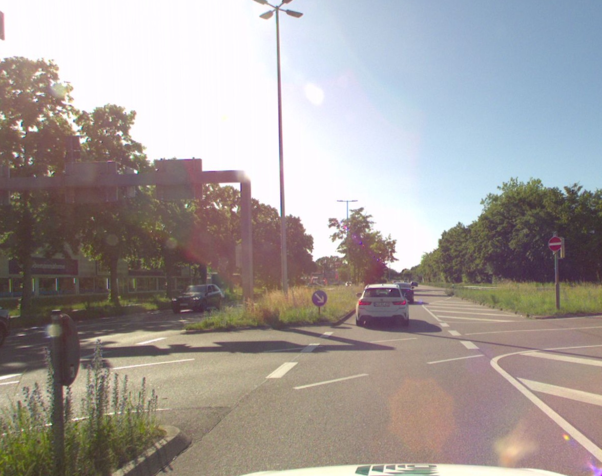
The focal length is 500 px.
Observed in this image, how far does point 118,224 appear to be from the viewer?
38.3 meters

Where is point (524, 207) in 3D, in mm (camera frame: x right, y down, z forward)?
(31428, -4331, 65675)

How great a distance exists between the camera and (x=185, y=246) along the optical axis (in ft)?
184

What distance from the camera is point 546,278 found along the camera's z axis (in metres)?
58.8

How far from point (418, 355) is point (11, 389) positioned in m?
6.89

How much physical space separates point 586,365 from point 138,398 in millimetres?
7072

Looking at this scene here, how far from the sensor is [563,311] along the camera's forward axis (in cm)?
1815

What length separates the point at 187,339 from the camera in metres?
14.6

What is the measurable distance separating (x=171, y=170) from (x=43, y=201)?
1551cm

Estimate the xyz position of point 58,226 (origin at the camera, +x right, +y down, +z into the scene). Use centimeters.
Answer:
(-1452, -52, 3406)

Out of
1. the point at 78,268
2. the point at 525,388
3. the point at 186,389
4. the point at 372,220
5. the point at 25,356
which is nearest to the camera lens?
the point at 525,388

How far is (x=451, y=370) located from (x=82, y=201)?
18327 mm

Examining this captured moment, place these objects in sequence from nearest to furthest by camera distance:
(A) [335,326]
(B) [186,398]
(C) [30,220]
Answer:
(B) [186,398]
(A) [335,326]
(C) [30,220]

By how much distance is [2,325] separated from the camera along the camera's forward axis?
1649cm

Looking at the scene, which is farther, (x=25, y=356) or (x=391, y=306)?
(x=391, y=306)

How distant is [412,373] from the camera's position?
778cm

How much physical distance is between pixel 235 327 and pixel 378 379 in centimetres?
1010

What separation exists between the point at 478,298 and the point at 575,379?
26.2 meters

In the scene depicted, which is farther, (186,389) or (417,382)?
(186,389)

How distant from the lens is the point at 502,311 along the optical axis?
22868 millimetres

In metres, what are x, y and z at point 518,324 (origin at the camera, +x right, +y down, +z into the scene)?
(7.28, 2.85, 15.43)

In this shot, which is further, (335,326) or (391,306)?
(335,326)

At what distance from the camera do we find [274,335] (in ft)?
47.1
